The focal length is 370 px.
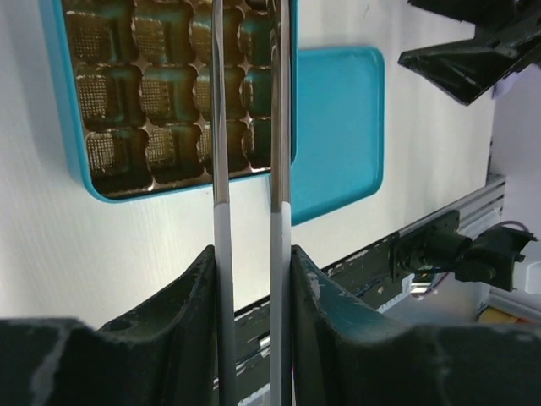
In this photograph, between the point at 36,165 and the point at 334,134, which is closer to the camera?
the point at 36,165

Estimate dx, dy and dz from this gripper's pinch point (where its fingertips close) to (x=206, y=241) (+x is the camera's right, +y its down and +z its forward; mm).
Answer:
(-57, 19, 214)

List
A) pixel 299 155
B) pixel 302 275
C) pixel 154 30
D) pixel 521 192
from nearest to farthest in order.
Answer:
pixel 302 275 → pixel 154 30 → pixel 299 155 → pixel 521 192

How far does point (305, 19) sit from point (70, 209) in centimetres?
29.2

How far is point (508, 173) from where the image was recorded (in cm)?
78.5

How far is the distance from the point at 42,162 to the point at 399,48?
43.8 centimetres

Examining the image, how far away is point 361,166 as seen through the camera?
48.1cm

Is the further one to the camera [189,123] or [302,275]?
[189,123]

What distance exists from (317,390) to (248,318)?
14.52 inches

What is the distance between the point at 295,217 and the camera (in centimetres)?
42.9

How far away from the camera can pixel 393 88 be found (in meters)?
0.492

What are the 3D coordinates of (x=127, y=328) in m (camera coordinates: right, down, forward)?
(-0.027, 0.024, 0.068)

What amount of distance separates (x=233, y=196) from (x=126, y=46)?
0.172m

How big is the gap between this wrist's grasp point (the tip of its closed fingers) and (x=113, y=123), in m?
0.159

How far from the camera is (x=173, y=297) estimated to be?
0.090m

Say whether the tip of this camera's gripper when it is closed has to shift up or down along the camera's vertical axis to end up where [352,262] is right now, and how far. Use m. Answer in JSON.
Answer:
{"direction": "down", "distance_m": 0.065}

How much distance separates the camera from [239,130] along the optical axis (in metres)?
0.304

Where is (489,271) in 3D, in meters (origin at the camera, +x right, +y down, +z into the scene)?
(0.304, 0.095, 0.516)

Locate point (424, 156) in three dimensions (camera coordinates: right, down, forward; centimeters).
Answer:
(23.9, -7.3, 57.5)

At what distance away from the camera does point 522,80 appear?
71.2 cm

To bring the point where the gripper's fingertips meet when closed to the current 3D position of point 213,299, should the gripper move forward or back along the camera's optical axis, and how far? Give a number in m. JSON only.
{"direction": "back", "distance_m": 0.051}

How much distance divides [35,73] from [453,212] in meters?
0.655

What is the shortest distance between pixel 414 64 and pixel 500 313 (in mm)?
739

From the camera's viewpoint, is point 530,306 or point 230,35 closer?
point 230,35

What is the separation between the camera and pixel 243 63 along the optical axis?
0.294 meters

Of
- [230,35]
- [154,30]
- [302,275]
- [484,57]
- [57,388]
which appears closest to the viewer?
[57,388]

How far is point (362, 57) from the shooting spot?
0.440 m
